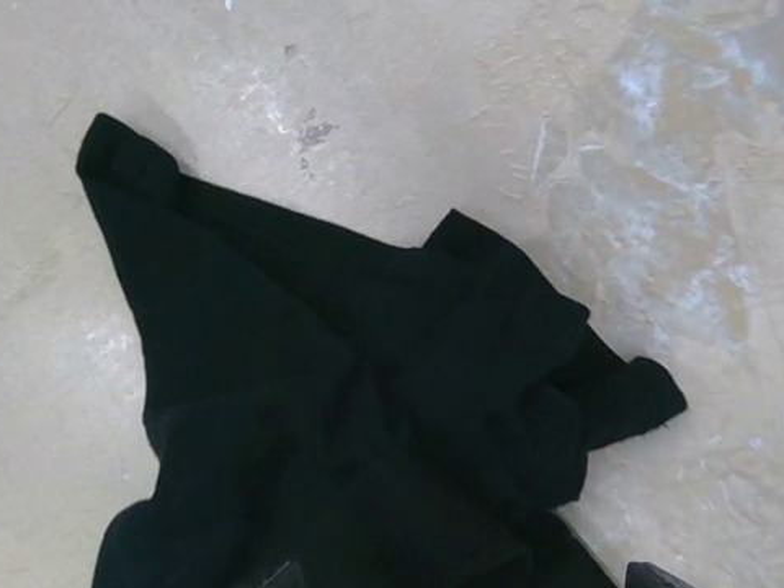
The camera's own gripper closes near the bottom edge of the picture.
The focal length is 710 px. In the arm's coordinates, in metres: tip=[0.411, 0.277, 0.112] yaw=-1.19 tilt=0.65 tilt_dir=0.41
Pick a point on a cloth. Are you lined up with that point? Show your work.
Cloth: pixel (391, 391)
Spot straight below the gripper: (469, 485)
Error right in the picture ≈ -0.026 m
Error up in the picture ≈ 0.031 m
Picture right, in the arm's axes = (cos(yaw), sin(yaw)) = (cos(-1.19), sin(-1.19)) = (0.372, -0.928)
Picture up, in the arm's axes = (-sin(yaw), cos(yaw)) = (0.928, 0.372)
Move = error right * picture right + error up * picture up = -0.026 * (0.372, -0.928) + 0.031 * (0.928, 0.372) = (0.019, 0.036) m
Target = tip + move = (0.411, 0.277) + (0.019, 0.036) = (0.430, 0.313) m
Distance to move = sqrt(0.019^2 + 0.036^2) = 0.041 m
Lined up (within 0.02 m)? 0.041 >= 0.02, so no
